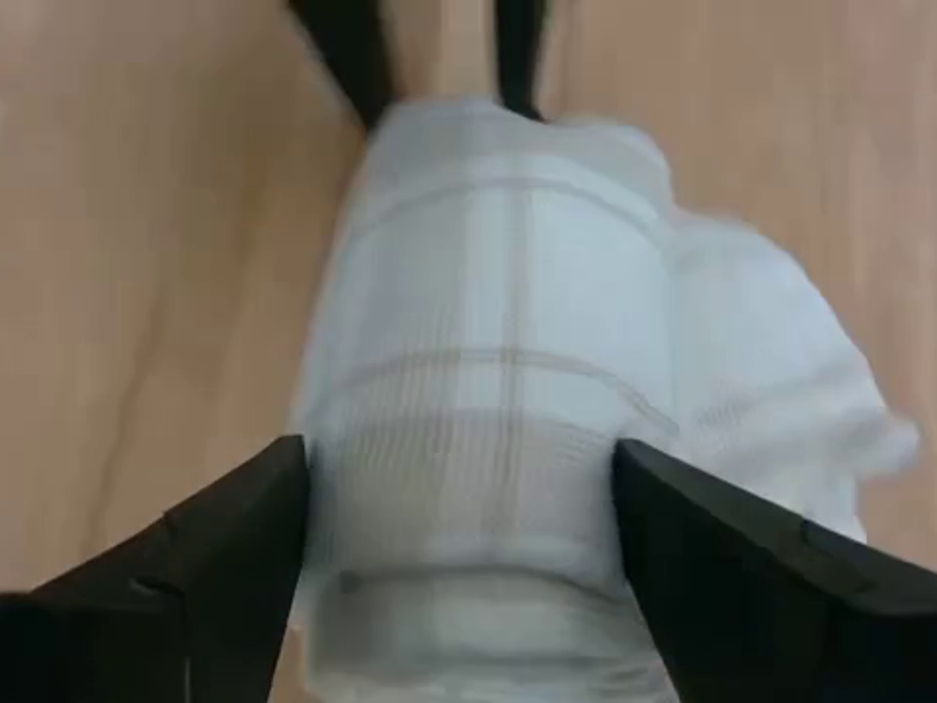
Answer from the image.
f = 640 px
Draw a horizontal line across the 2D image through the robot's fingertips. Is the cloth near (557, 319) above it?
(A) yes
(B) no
A
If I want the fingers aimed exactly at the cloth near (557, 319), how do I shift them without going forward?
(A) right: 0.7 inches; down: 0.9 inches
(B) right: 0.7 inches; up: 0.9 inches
B
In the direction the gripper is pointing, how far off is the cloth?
0.4 inches
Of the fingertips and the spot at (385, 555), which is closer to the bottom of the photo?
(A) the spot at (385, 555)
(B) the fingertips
A
